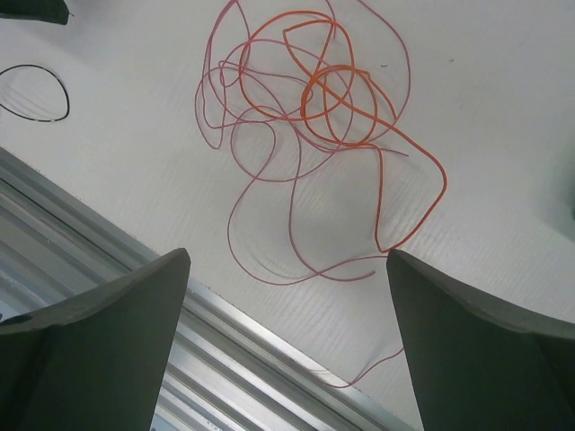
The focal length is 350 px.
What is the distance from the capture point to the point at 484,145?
0.27 metres

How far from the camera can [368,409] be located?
295 millimetres

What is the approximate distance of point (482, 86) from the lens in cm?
27.3

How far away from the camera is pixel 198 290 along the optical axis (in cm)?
30.9

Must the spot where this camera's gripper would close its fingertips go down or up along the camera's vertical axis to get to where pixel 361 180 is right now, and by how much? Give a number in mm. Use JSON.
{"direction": "up", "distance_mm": 47}

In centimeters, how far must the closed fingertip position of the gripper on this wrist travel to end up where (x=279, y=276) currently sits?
15.2

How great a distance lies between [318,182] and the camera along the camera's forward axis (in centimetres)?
29.0

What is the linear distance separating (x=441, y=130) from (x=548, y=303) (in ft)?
0.52

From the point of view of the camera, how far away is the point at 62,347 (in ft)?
0.22

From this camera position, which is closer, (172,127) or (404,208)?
(404,208)

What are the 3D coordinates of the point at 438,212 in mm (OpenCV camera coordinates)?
(117, -4, 277)

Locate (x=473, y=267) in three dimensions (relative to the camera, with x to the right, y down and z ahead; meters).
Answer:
(0.144, 0.039, 0.275)

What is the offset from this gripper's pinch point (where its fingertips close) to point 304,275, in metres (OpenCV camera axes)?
(0.013, 0.031, 0.146)

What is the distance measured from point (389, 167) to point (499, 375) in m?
0.23

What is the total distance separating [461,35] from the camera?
27.4 cm

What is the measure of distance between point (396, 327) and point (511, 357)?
23.4cm

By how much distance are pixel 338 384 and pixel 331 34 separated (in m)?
0.29

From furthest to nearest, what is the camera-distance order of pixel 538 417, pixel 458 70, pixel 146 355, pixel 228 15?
pixel 228 15 > pixel 458 70 > pixel 146 355 > pixel 538 417

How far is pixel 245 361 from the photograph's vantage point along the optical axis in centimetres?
30.7

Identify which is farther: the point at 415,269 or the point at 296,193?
the point at 296,193

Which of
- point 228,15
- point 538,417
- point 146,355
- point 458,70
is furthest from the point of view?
point 228,15

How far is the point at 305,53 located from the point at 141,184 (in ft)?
0.60

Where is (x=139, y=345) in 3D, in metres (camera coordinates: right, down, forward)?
(-0.044, 0.037, 0.102)

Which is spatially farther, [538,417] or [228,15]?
[228,15]

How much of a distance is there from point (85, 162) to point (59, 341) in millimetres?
301

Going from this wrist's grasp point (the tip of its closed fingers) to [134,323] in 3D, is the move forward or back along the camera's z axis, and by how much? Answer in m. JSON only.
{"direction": "back", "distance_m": 0.051}

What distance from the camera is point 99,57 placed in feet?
1.03
